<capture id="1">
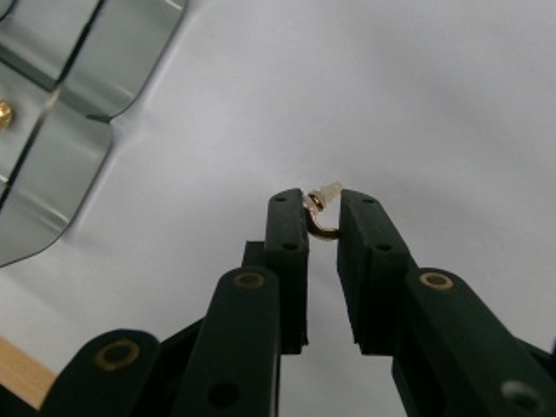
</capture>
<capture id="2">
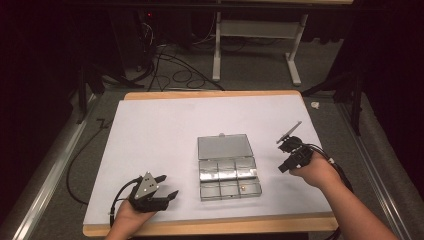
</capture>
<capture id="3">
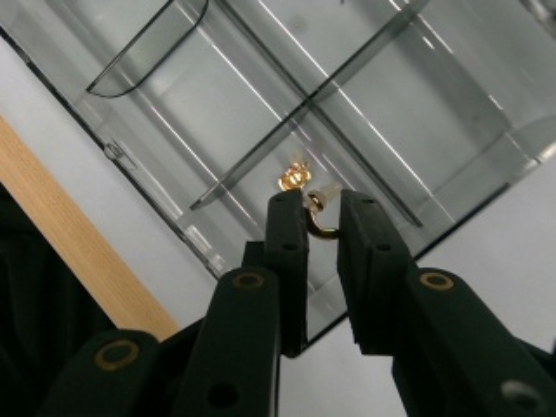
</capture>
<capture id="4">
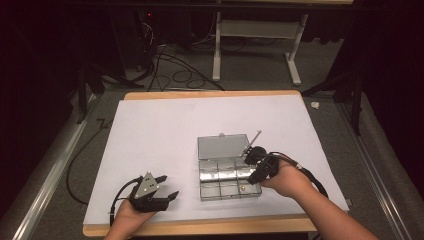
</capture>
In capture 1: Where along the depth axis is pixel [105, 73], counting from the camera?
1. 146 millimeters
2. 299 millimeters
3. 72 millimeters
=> 1
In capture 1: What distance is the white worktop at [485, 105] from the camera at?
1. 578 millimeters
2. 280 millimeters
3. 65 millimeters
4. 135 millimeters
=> 4
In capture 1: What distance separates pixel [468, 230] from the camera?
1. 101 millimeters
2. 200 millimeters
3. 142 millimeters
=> 3
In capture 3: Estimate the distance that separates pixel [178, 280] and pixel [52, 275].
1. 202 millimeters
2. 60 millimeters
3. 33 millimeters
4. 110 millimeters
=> 4
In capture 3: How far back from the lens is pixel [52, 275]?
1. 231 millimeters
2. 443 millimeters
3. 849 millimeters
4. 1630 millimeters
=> 1
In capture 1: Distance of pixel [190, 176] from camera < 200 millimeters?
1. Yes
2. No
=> 1
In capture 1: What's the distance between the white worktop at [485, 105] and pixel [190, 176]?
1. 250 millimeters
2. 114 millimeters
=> 2
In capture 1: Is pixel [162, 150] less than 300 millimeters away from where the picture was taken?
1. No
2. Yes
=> 2
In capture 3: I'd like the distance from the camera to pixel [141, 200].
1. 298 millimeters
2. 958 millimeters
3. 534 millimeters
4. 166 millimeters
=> 4
